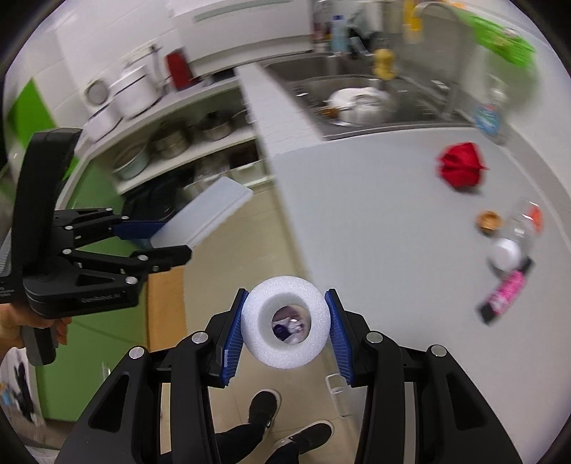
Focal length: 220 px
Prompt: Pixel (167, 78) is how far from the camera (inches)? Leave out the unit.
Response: 32.5

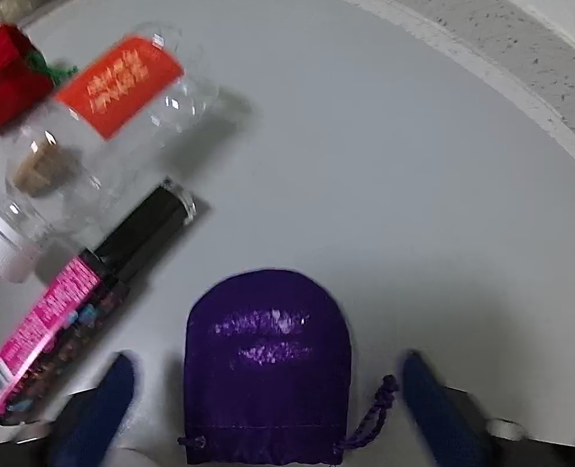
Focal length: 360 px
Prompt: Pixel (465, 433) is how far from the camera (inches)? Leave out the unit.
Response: 2.6

